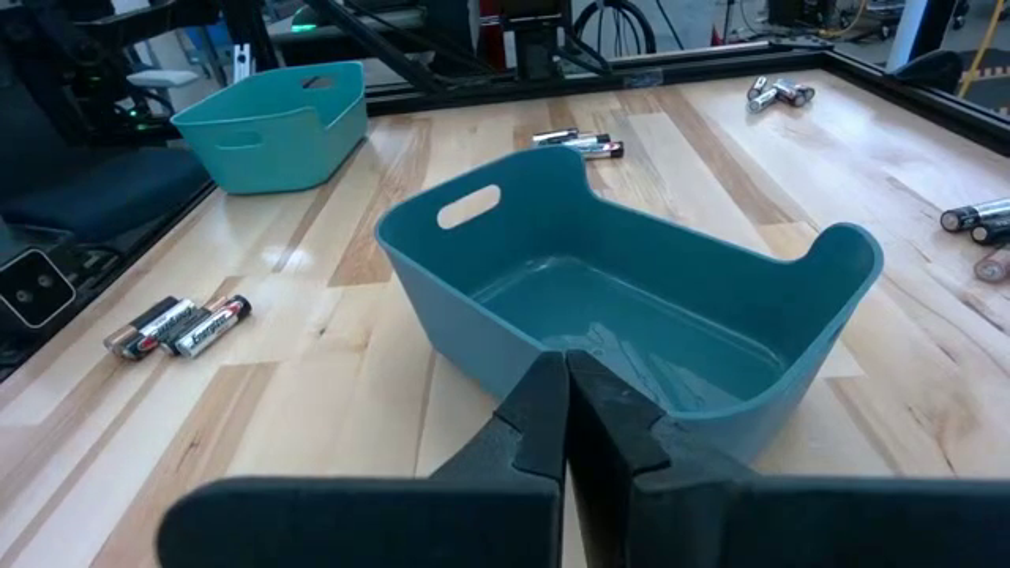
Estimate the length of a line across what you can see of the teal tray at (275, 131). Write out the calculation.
Physical size ~ 18.8 cm
Edges: (187, 140), (366, 120)
Size in pixels = sqrt((366 - 187)**2 + (140 - 120)**2) = 180 px
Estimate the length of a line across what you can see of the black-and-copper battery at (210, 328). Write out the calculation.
Physical size ~ 5.0 cm
Edges: (181, 352), (247, 301)
Size in pixels = sqrt((247 - 181)**2 + (352 - 301)**2) = 83 px
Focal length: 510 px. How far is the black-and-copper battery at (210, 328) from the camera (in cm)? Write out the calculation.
Distance from the camera = focal length * physical size / size in pixels = 510 * 5.0 / 83 = 30.7 cm
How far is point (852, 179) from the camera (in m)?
0.410
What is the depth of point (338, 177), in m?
0.533
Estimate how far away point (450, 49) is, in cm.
100.8
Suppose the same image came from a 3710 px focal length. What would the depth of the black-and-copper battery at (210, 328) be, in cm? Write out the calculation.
Distance from the camera = focal length * physical size / size in pixels = 3710 * 5.0 / 83 = 223.5 cm
